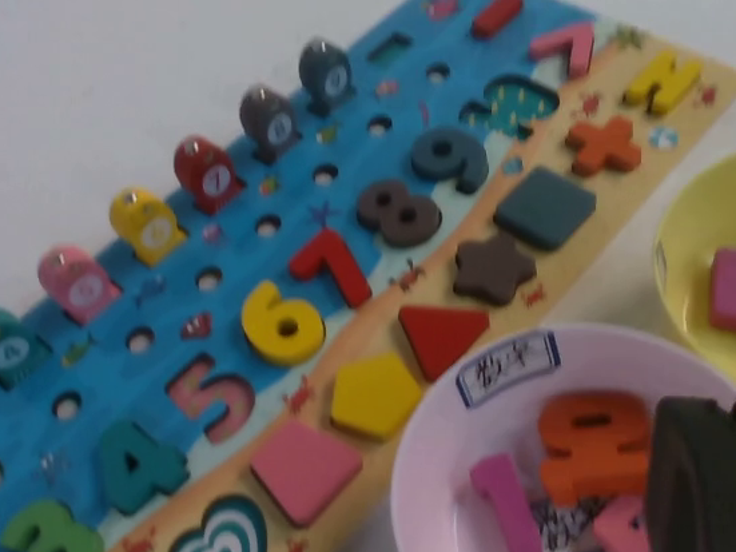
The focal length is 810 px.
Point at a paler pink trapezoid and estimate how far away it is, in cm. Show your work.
Position in the image: (303, 468)
Edges: (273, 435), (335, 497)
Span in pixels = sqrt((335 - 273)^2 + (497 - 435)^2) = 88 px
True span: about 3.3 cm
Depth = focal length * true span / span in pixels = 810 * 3.3 / 88 = 30.4 cm
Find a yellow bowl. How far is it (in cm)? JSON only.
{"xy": [693, 225], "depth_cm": 31.2}
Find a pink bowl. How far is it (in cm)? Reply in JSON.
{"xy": [426, 493], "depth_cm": 26.5}
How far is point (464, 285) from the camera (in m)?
0.33
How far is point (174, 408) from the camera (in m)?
0.32
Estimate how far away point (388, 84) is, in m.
0.40
